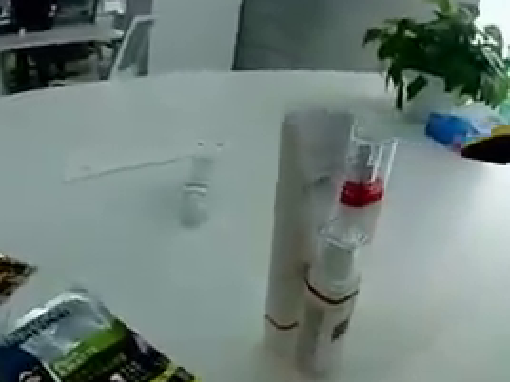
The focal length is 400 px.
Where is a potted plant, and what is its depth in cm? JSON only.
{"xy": [446, 61], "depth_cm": 90.3}
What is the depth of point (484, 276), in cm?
43.4
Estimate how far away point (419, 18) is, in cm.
250.3
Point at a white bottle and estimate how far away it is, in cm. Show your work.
Location: (332, 287)
Edges: (302, 298), (353, 306)
Apparent size = sqrt((353 - 302)^2 + (306 - 298)^2) = 52 px
Physical size ≈ 3.3 cm
Distance = focal length * physical size / apparent size = 400 * 3.3 / 52 = 25.4 cm
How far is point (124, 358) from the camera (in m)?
0.260
